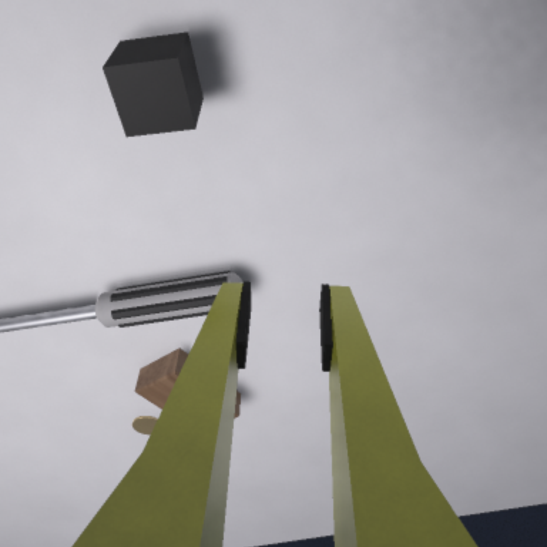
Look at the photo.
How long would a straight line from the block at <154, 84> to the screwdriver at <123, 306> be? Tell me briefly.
approx 123 millimeters
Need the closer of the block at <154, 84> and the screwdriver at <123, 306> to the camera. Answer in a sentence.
It's the block.
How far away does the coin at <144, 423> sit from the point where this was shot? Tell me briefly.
Estimated at 362 millimeters.
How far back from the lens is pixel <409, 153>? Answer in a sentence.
The camera is 225 millimeters from pixel <409, 153>.
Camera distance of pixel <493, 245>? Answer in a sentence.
Pixel <493, 245> sits about 259 millimeters away.
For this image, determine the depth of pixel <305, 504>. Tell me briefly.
Somewhere near 444 millimeters.
